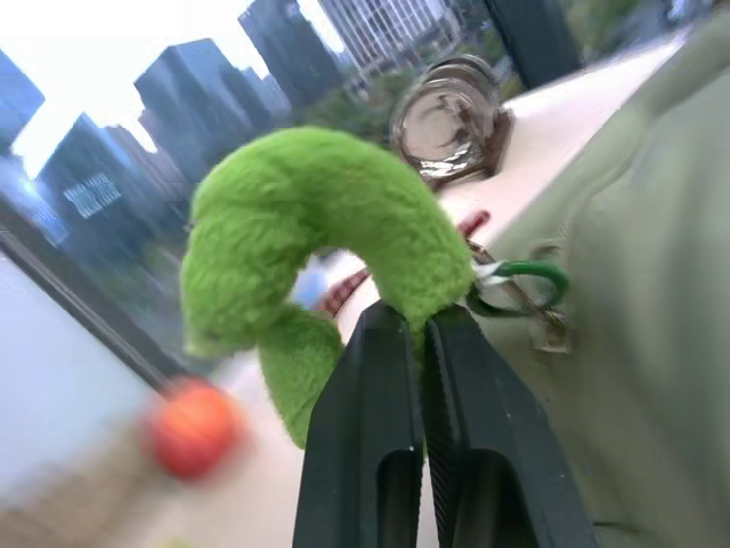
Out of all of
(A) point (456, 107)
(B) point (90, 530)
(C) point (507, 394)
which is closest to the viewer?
(C) point (507, 394)

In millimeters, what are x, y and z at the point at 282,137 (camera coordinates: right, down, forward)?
(-16, -26, 84)

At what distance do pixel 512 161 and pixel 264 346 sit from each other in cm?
55.9

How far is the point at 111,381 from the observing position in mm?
649

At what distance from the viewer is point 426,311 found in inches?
3.26

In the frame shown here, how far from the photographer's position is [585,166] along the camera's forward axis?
0.124 m

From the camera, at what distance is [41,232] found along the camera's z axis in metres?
0.658

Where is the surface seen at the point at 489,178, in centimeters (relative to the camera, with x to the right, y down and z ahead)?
(16.1, -12.4, 58.0)

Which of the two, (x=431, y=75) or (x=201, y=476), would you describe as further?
(x=431, y=75)

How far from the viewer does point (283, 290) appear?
3.39 inches

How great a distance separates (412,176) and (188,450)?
0.382 meters

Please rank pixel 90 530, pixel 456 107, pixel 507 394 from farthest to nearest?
pixel 456 107 → pixel 90 530 → pixel 507 394

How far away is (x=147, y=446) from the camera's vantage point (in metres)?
0.434

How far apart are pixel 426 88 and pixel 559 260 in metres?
0.586

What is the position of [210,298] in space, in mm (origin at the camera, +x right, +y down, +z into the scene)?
(-28, 4, 80)

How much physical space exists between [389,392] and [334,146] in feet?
0.147

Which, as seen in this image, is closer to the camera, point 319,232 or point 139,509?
point 319,232

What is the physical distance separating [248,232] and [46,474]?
467 millimetres

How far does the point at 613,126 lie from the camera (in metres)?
0.134

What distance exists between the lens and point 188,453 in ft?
1.272

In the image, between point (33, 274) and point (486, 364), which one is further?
point (33, 274)

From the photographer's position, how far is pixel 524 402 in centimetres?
6.7
